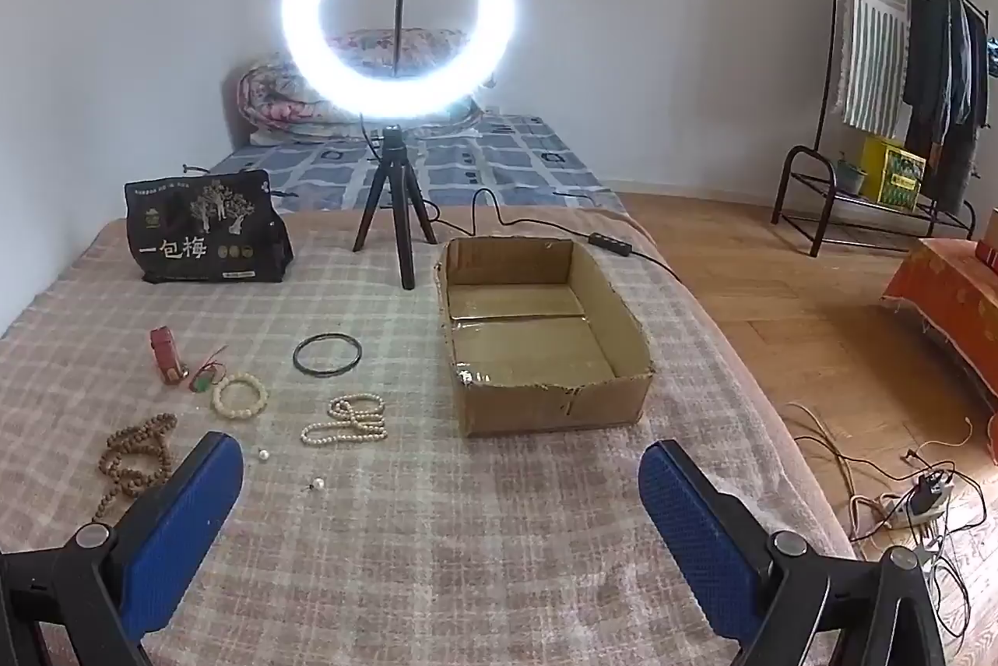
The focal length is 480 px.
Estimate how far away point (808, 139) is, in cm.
169.6
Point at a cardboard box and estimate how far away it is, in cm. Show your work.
Pixel: (547, 347)
Edges: (446, 338), (639, 325)
Apparent size = sqrt((639 - 446)^2 + (338 - 325)^2) = 193 px
True size ≈ 19.7 cm
Depth = focal length * true size / apparent size = 480 * 19.7 / 193 = 49.0 cm
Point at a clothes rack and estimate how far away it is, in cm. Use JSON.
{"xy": [815, 150], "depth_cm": 139.6}
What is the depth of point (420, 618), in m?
0.255
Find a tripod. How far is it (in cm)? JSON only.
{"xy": [395, 171], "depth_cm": 59.3}
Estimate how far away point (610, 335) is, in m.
0.465
